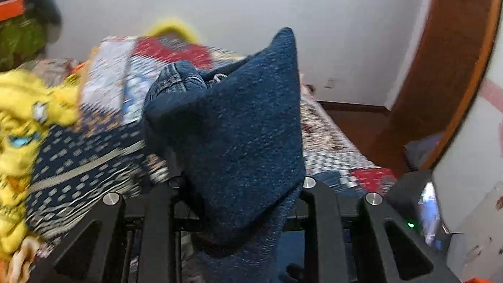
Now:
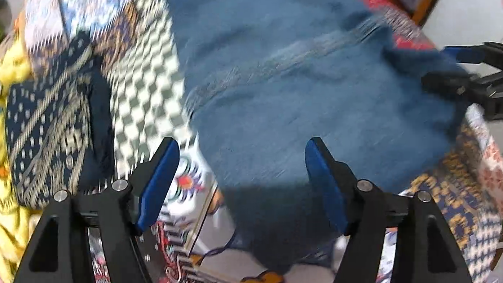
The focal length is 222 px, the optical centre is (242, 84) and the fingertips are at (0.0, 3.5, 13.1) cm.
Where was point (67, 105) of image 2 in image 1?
[115, 182]
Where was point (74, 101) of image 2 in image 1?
[124, 184]
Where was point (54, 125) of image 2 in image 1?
[98, 192]
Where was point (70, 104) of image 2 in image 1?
[119, 183]
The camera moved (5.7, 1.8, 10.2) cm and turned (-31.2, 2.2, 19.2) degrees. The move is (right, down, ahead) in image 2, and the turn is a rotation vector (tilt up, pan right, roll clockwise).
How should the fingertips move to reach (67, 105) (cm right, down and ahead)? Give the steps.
Same point in image 1: (115, 182)
Lens distortion: too large to triangulate
Depth by eye ≈ 22.5 cm
Right of the camera ≈ -23.2 cm
Down from the camera ≈ 2.8 cm
From the fingertips = (right, down, depth) - fingertips = (-23.2, 2.8, 22.5) - (0.0, 3.5, 13.1) = (-23.2, -0.7, 9.4) cm
Between the fingers? no
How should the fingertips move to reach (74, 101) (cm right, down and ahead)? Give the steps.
Same point in image 1: (124, 184)
Lens distortion: too large to triangulate
Depth by eye ≈ 22.5 cm
Right of the camera ≈ -21.8 cm
Down from the camera ≈ 2.3 cm
From the fingertips = (right, down, depth) - fingertips = (-21.8, 2.3, 22.5) - (0.0, 3.5, 13.1) = (-21.8, -1.2, 9.4) cm
Between the fingers? no
